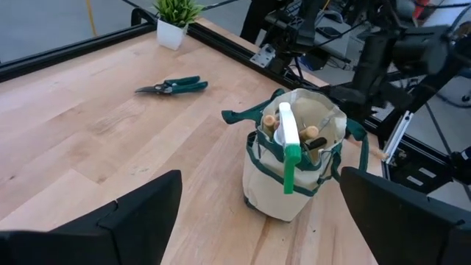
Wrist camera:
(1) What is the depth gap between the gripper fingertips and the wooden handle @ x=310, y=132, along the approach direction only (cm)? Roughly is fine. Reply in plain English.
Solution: Close to 20 cm.
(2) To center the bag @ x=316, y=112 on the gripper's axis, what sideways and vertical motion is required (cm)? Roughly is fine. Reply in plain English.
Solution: To line the gripper up with the bag @ x=316, y=112 in its own frame, it should move 13 cm to the right and 5 cm down.
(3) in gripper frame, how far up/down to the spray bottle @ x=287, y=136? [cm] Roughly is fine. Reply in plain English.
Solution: In the end effector's frame, the vertical correction needed to align with the spray bottle @ x=287, y=136 is 3 cm down.
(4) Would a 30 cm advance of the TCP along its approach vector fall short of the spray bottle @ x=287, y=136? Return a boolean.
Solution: False
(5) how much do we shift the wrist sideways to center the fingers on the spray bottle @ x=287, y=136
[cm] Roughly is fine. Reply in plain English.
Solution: Around 4 cm to the right.
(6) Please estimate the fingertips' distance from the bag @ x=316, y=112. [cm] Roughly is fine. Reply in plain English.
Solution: Around 35 cm to the bag @ x=316, y=112.
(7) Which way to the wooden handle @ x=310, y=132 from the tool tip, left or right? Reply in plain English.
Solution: The wooden handle @ x=310, y=132? right.
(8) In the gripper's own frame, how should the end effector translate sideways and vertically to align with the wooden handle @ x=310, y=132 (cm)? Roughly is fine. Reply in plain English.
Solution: The gripper should go 9 cm to the right and 5 cm down.
